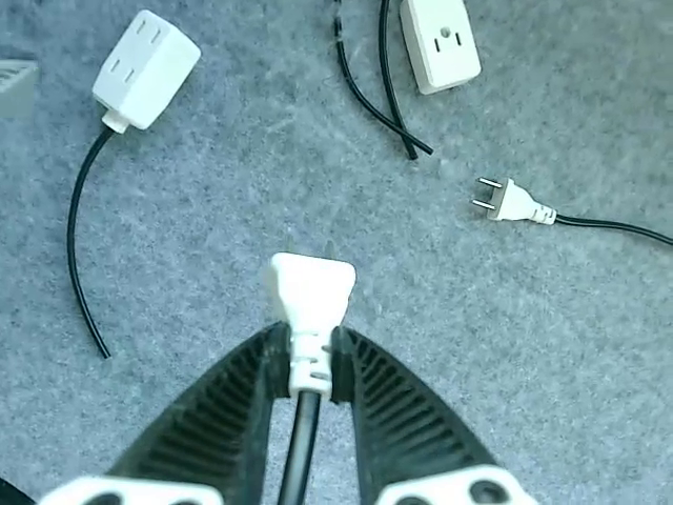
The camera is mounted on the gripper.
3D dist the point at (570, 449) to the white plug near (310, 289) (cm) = 25.3
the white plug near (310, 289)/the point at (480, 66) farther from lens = point at (480, 66)
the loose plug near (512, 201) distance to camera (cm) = 26.3
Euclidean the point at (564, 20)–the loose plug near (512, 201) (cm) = 10.7
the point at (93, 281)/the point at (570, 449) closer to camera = point at (93, 281)
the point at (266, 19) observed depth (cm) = 24.6
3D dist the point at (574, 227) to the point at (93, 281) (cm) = 27.2
